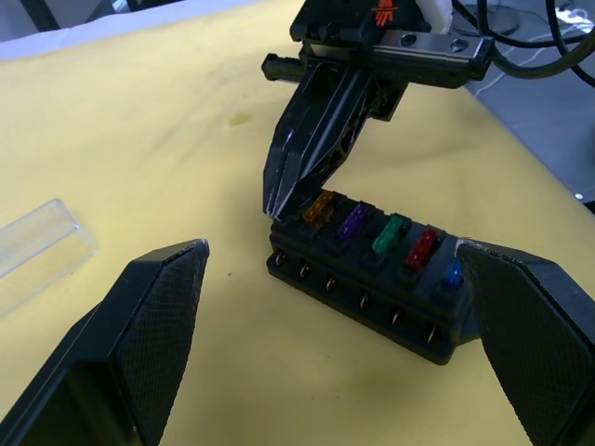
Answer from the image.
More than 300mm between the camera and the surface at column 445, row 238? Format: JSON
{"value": false}

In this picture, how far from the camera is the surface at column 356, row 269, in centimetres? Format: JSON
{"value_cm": 15.0}

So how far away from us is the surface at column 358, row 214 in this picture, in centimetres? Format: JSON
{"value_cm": 15.9}

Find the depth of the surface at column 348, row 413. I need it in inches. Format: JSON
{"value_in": 5.4}

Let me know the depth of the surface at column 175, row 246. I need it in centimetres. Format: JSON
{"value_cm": 9.2}

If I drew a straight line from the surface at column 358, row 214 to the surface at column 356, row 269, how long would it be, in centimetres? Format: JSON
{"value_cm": 2.5}

